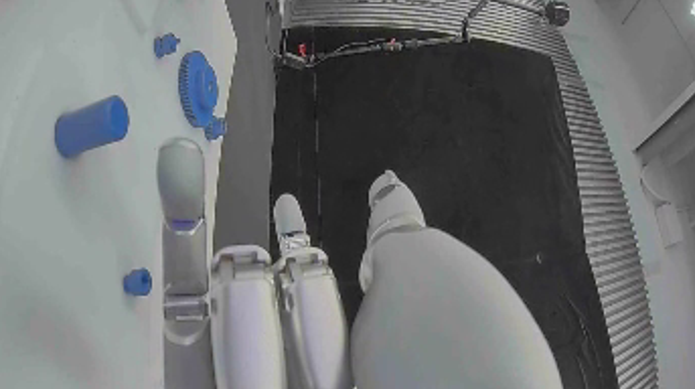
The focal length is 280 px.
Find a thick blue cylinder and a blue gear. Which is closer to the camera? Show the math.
Thick blue cylinder: at (136, 284), depth ≈ 12.2 cm
Blue gear: at (197, 82), depth ≈ 20.2 cm
Compare the depths: 12.2 < 20.2
Answer: thick blue cylinder
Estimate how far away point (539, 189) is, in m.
0.993
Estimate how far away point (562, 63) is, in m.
1.261
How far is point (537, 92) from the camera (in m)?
1.108
